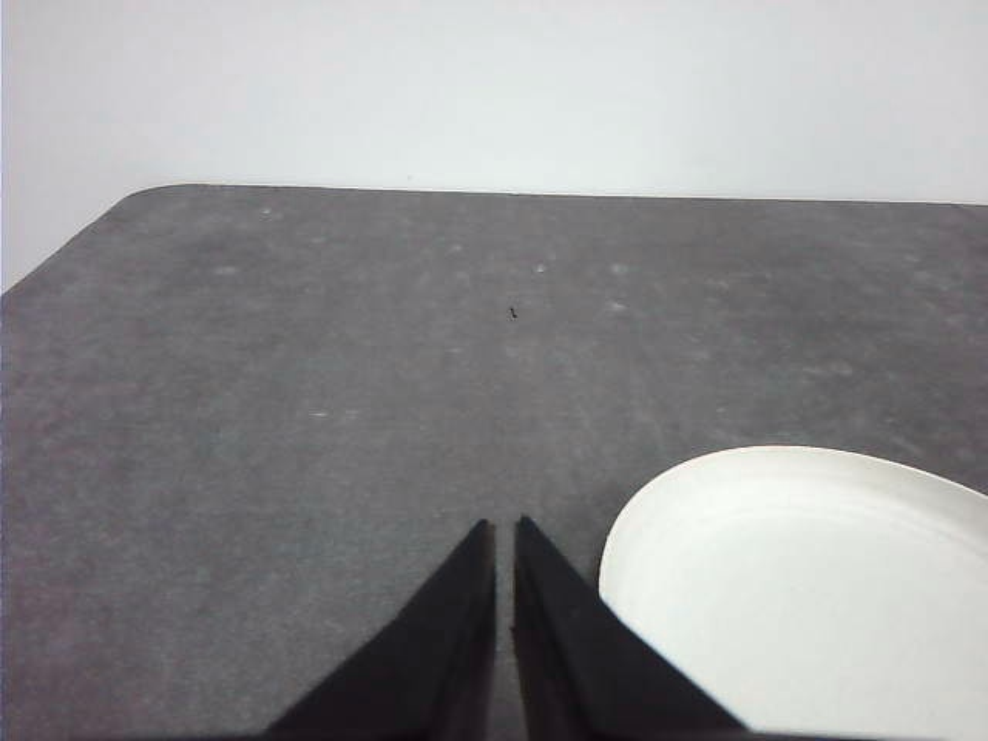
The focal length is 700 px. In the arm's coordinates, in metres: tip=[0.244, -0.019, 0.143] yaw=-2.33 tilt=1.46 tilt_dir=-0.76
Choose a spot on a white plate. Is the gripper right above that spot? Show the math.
White plate: pixel (805, 595)
Going straight down, the gripper lands: below the picture
Error right in the picture ≈ 0.122 m
Error up in the picture ≈ 0.114 m
Picture right, in the arm's axes = (cos(yaw), sin(yaw)) = (cos(-2.33), sin(-2.33)) = (-0.688, -0.725)
Picture up, in the arm's axes = (-sin(yaw), cos(yaw)) = (0.725, -0.688)
Move = error right × picture right + error up × picture up = 0.122 × (-0.688, -0.725) + 0.114 × (0.725, -0.688) = (-0.001, -0.167) m
Goal = tip + move = (0.244, -0.019) + (-0.001, -0.167) = (0.243, -0.186) m
Length of the move = √((-0.001)² + (-0.167)²) = 0.167 m
Lined up (within 0.02 m)? 0.167 ≥ 0.02, so no
